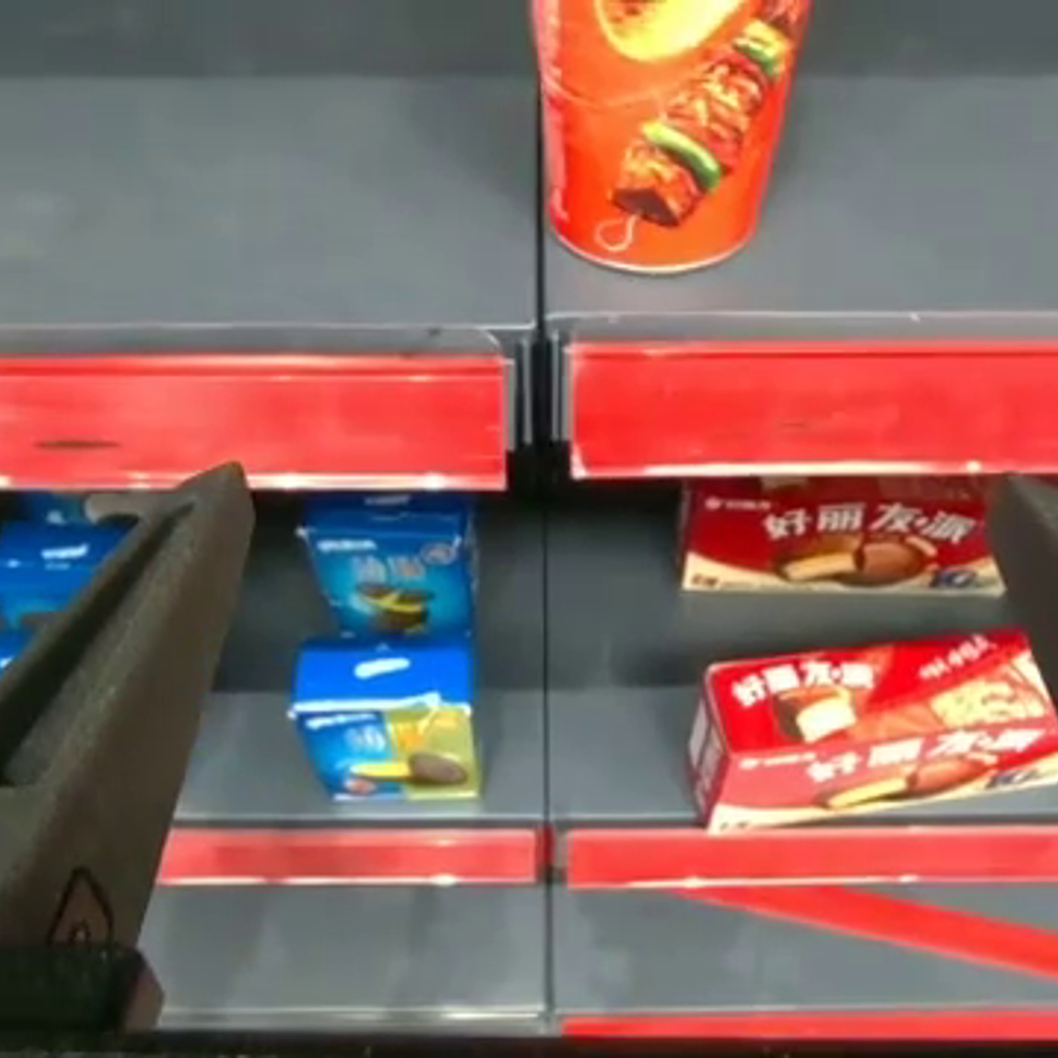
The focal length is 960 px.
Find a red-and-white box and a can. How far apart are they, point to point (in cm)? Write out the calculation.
Red-and-white box: at (786, 533), depth: about 67.1 cm
Can: at (668, 72), depth: about 23.8 cm
Gap across the image: about 17.6 cm
Depth gap = 67.1 - 23.8 = 43.3 cm
Distance = sqrt(gap across the image^2 + depth gap^2) = sqrt(17.6^2 + 43.3^2) = 46.7 cm
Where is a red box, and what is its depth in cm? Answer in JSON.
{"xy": [839, 733], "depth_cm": 53.6}
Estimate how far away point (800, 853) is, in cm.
63.1
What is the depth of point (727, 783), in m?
0.55
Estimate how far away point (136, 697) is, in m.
0.09
